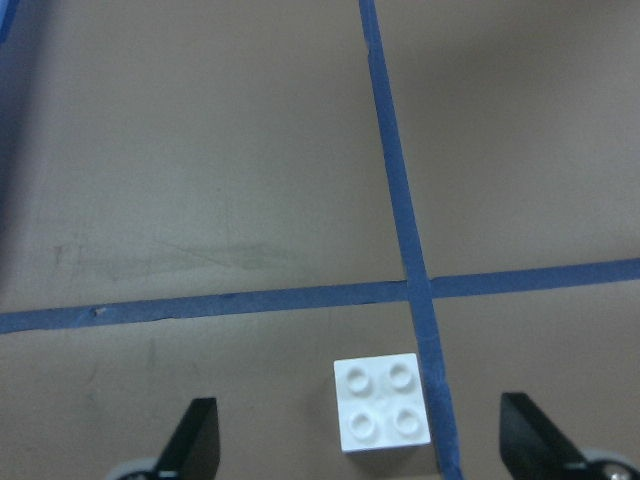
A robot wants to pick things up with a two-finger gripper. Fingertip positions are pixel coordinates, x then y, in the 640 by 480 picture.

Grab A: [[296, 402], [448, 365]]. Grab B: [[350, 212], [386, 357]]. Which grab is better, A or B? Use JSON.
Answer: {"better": "A", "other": "finger_hits_object"}

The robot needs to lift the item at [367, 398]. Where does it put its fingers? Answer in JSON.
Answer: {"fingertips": [[308, 410], [446, 402]]}

